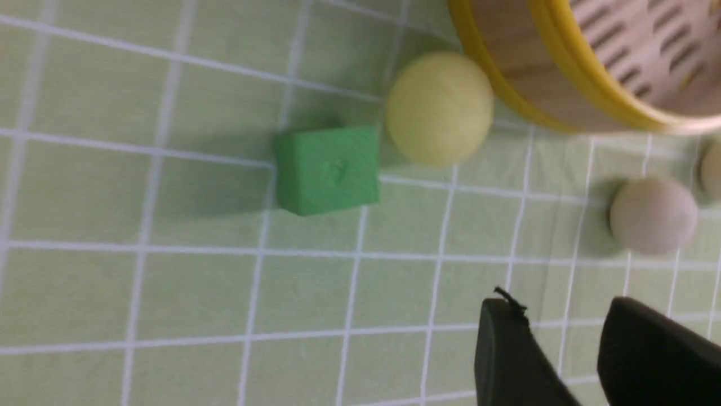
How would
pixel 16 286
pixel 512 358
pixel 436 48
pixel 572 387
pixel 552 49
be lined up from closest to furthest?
pixel 512 358 < pixel 16 286 < pixel 552 49 < pixel 436 48 < pixel 572 387

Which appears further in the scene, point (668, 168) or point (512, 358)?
point (668, 168)

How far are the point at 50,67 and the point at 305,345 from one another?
155mm

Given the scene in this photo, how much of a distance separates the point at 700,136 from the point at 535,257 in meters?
0.159

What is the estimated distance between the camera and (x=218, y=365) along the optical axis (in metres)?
0.224

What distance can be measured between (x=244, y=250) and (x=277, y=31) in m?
0.098

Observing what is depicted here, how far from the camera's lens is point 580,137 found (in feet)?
0.985

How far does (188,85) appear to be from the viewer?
21.1 cm

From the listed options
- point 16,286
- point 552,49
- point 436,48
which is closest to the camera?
point 16,286

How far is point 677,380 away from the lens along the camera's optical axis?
0.304ft

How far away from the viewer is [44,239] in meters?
0.194

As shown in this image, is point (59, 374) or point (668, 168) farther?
point (668, 168)

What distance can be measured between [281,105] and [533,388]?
17.7 cm

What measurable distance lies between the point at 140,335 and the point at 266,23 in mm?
142

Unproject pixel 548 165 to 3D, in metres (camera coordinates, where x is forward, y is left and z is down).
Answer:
(0.292, -0.106, -0.025)

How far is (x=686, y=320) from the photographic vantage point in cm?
35.4

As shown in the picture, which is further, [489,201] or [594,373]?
[594,373]

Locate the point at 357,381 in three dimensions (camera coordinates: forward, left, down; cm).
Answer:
(25.2, 0.3, 8.5)

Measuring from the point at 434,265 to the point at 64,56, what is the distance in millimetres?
188

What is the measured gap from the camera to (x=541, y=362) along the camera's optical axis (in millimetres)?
86

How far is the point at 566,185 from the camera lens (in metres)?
0.299

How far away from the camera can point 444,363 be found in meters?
0.273

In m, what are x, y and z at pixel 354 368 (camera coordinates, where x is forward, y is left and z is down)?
(0.251, 0.005, 0.078)
